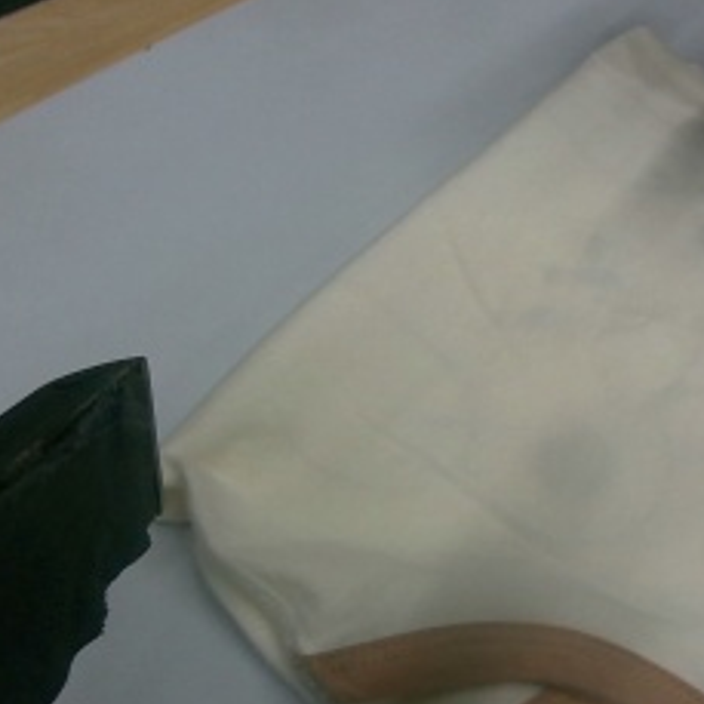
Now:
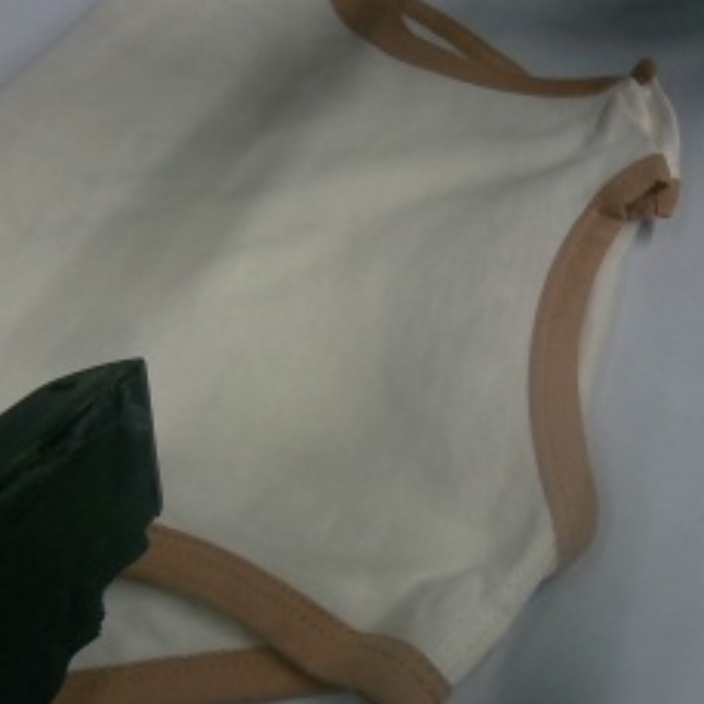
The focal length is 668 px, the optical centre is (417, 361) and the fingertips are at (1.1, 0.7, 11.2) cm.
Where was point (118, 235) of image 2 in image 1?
[584, 341]
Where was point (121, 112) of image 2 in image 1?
[572, 208]
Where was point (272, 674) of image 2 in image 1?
out of view
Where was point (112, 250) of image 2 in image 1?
[581, 356]
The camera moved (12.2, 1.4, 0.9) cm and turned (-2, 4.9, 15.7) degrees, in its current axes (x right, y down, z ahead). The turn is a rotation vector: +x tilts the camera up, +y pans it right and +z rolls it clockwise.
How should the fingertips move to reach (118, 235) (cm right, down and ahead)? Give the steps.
Same point in image 1: (584, 341)
Lens distortion: small
With the camera's turn undone = (584, 341) rotated by (2, -4.9, -15.7) degrees = (511, 282)
Shift in x = 511 - 118 = 393 px
Pixels from centre = 511 - 417 = 94 px
Depth = (focal length * move right - pixels from centre * move ahead) / shift = (668 * 12.2 - 94 * 0.9) / 393 = (8149.6 - 84.6) / 393 = 8065 / 393 = 20.5 cm
Right of the camera = (x - centre x) * depth / focal length = (118 - 417) * 20.5 / 668 = -9.2 cm
Down from the camera = (y - centre y) * depth / focal length = (235 - 361) * 20.5 / 668 = -3.9 cm
From the fingertips = (right, down, depth) - fingertips = (-9.2, -3.9, 20.5) - (1.1, 0.7, 11.2) = (-10.3, -4.6, 9.3) cm
Would the fingertips close on that exact spot? no
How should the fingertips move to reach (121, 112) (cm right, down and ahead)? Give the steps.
Same point in image 1: (572, 208)
Lens distortion: small
With the camera's turn undone = (572, 208) rotated by (2, -4.9, -15.7) degrees = (465, 157)
Shift in x = 465 - 121 = 344 px
Pixels from centre = 465 - 417 = 48 px
Depth = (focal length * move right - pixels from centre * move ahead) / shift = (668 * 12.2 - 48 * 0.9) / 344 = (8149.6 - 43.2) / 344 = 8106.4 / 344 = 23.6 cm
Right of the camera ~ -10.6 cm
Down from the camera ~ -8.9 cm
From the fingertips = (right, down, depth) - fingertips = (-10.6, -8.9, 23.6) - (1.1, 0.7, 11.2) = (-11.7, -9.6, 12.4) cm
Would the fingertips close on that exact spot? no
